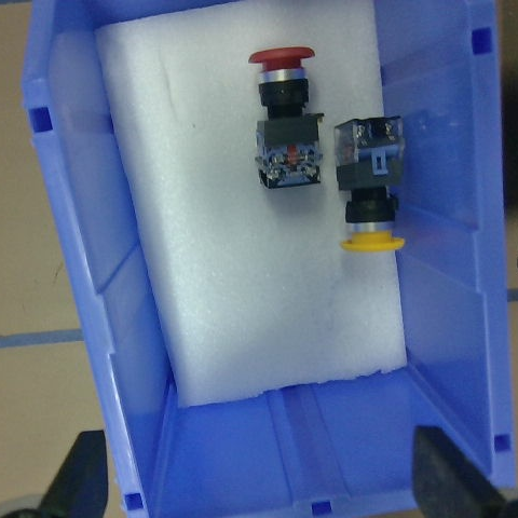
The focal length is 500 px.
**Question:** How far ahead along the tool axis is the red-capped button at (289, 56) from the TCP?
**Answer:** 13.8 cm

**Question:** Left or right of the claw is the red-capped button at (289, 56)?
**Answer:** Right

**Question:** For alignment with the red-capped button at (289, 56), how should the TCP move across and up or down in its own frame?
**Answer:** 2.7 cm to the right, 15.7 cm up

